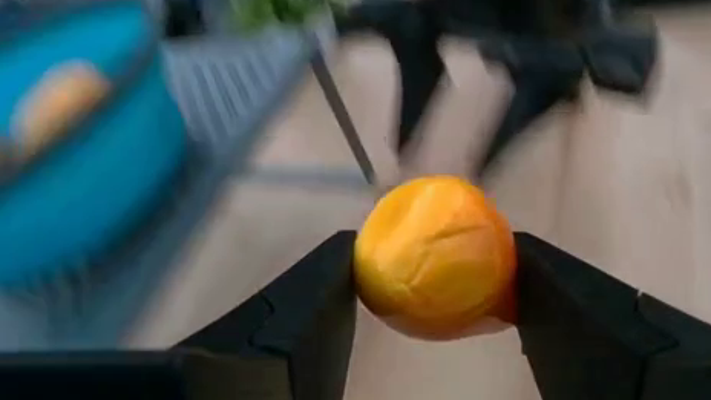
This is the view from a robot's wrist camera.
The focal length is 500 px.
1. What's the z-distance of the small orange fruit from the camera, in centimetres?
8.8 centimeters
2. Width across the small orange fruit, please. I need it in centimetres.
3.1 centimeters
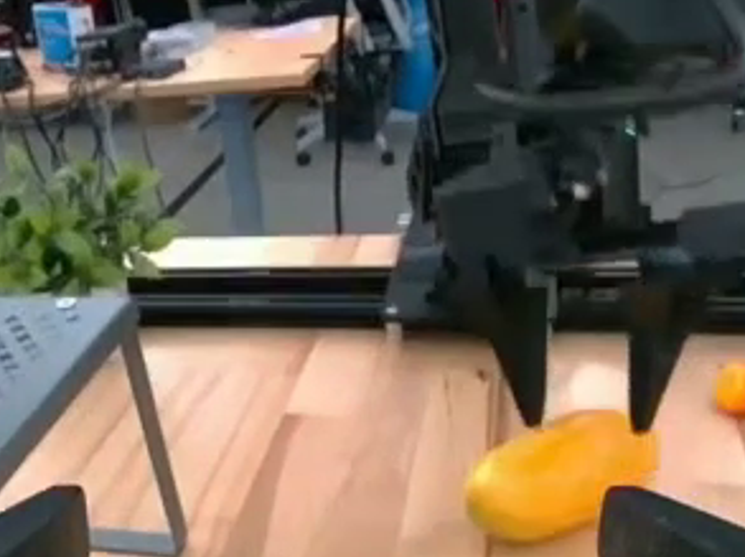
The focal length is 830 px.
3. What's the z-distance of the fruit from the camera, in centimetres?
40.7 centimeters
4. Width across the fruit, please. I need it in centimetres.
5.5 centimeters
